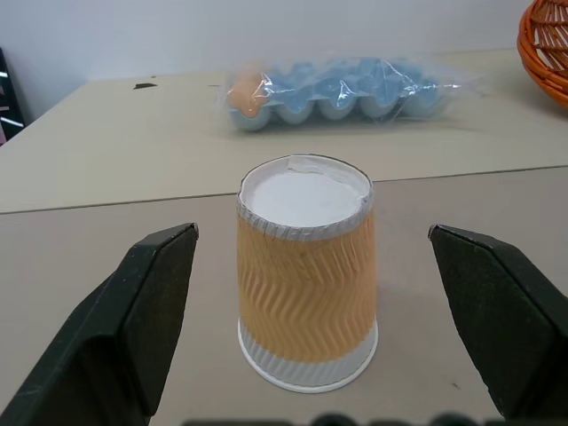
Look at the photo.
1. From where this photo was taken, how far away is point (55,246) (m)?
0.246
2. closest to cam between point (494,228) and point (363,291)?
point (363,291)
3. Which is the more distant of point (429,85) and point (385,399)?
point (429,85)
4. Along the viewing direction, how far away is point (135,252) (m)?
0.075
